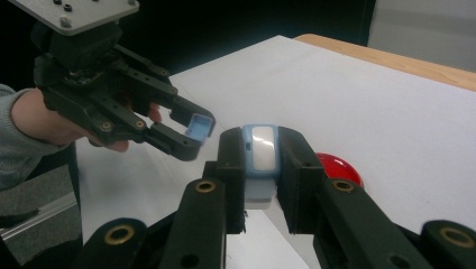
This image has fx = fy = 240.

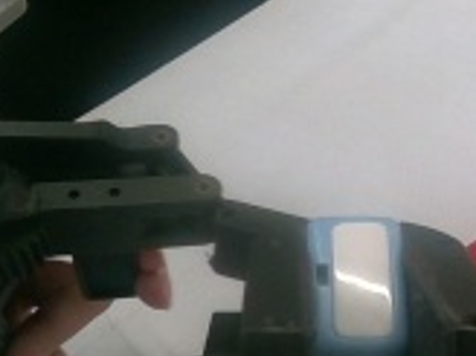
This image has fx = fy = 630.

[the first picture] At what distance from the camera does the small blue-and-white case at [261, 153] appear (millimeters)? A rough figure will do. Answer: 92
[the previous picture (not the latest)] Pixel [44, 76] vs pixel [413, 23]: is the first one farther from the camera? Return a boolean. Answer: false
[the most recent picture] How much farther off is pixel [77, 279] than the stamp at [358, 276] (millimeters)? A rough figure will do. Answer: 104
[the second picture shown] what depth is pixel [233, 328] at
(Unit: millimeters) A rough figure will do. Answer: 83
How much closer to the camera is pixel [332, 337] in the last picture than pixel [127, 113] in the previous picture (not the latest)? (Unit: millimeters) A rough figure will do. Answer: 94
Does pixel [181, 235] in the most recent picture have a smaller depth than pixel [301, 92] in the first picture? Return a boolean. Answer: true
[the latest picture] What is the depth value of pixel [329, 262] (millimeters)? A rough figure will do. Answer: 93
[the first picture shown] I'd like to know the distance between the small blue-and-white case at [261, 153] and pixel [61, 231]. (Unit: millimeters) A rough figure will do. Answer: 1299
